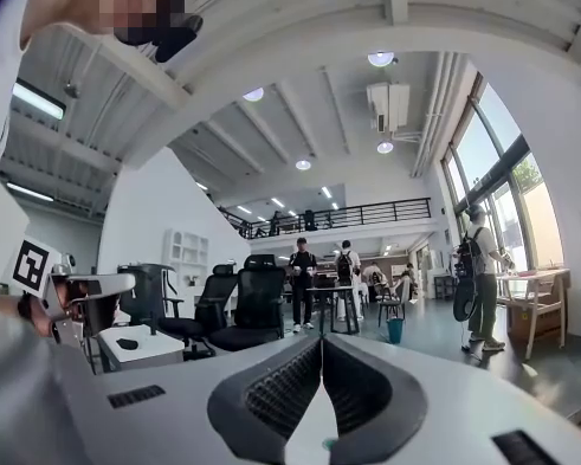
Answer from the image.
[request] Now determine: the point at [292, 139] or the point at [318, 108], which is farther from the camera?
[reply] point at [292, 139]
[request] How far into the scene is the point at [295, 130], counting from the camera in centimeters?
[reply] 703
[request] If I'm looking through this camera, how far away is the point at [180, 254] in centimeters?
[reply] 394
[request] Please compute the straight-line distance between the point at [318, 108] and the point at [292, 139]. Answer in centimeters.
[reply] 193
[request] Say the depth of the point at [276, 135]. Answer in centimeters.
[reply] 732
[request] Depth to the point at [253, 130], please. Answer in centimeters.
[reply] 710
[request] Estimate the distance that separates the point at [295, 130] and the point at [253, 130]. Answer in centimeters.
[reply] 174
